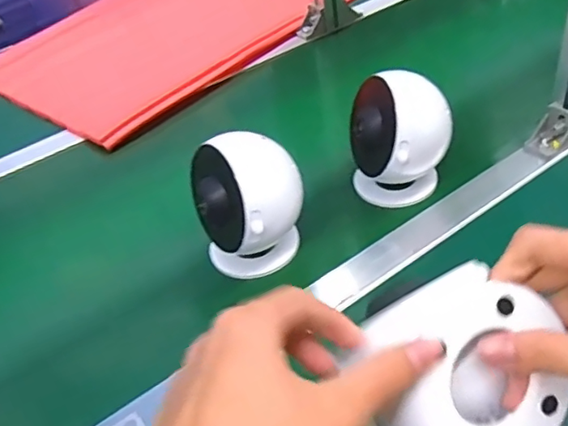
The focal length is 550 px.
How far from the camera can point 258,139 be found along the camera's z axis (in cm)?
47.8

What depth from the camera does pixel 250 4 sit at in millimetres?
1138

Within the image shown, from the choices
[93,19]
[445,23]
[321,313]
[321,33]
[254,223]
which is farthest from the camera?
[445,23]

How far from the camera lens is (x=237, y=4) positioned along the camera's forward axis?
3.714 feet

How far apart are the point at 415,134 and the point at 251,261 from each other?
0.632 feet

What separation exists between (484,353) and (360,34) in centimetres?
165.0

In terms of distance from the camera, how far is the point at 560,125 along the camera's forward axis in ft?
1.88

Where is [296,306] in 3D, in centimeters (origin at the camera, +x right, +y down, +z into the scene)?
(0.6, 4.3, 25.3)

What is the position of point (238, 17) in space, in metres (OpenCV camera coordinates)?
(-0.092, -0.400, 1.138)

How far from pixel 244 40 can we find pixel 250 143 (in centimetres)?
74.5

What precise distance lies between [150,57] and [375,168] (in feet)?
2.29

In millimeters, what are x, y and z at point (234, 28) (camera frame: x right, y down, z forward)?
(-101, -378, 1142)

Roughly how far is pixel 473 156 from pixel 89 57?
1.33 metres

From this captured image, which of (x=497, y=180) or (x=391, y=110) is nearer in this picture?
(x=391, y=110)

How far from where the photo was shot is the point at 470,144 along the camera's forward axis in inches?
74.20

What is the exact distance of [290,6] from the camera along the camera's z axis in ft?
3.78

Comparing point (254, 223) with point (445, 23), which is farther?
point (445, 23)

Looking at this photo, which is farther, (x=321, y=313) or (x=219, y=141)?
(x=219, y=141)

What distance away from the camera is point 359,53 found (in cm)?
179.4

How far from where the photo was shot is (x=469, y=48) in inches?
68.49

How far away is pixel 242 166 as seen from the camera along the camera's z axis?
458mm

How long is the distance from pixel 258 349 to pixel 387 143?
337mm

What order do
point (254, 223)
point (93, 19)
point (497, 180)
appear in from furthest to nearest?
point (93, 19) > point (497, 180) > point (254, 223)
